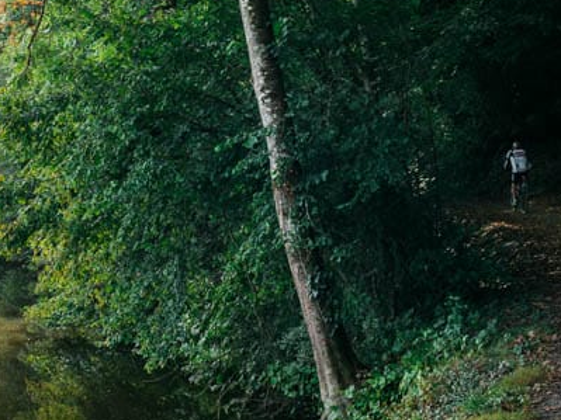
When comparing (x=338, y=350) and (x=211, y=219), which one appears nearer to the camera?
(x=338, y=350)

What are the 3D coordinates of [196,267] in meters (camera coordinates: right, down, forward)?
(-1.38, 0.92, 12.40)

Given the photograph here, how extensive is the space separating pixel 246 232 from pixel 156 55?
2.97m

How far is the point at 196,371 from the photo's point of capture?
14666mm

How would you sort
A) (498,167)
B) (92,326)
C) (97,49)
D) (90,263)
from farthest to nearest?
1. (498,167)
2. (92,326)
3. (90,263)
4. (97,49)

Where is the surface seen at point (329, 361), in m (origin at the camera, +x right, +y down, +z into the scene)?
(0.52, 1.73, 9.38)

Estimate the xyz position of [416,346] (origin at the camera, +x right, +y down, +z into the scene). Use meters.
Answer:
(1.68, 1.71, 10.55)

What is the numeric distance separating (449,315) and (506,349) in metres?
1.34

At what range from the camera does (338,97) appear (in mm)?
10491

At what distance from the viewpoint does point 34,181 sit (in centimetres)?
1320

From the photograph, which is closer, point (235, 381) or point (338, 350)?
point (338, 350)

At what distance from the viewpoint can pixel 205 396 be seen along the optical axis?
1405cm

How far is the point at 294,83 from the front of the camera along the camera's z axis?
35.9 ft

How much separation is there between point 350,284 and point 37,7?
631 cm

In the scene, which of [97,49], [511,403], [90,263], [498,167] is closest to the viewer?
[511,403]

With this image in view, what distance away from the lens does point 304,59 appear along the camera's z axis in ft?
35.5

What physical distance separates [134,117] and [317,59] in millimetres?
2790

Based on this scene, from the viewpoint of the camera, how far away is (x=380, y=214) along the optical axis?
11041 mm

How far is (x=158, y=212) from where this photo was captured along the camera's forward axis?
11.9 meters

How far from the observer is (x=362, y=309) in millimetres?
11309

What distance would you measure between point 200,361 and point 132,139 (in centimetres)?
412

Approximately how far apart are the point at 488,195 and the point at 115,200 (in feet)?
46.7

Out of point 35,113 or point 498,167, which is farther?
point 498,167
